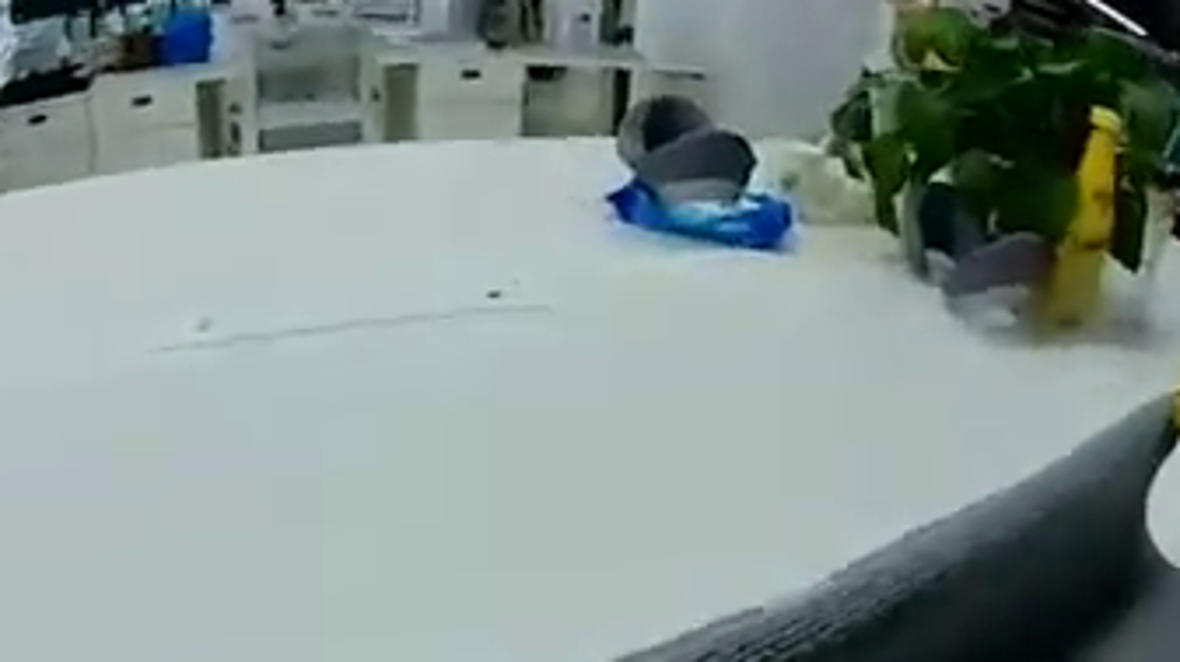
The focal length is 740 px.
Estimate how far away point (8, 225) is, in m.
0.68
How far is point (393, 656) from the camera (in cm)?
24.0
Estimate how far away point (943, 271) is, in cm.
61.2
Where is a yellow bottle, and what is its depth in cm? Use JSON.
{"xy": [1076, 278], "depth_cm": 54.3}
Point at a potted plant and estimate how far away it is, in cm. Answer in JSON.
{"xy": [975, 110], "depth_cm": 56.3}
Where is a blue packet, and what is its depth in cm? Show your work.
Pixel: (758, 222)
Opposite edges: (610, 204), (791, 224)
Size in pixels = √((791 − 610)² + (224 − 204)²) = 182 px
True size ≈ 17.5 cm
Distance from the camera = focal length × true size ÷ size in pixels = 740 × 17.5 ÷ 182 = 71.2 cm
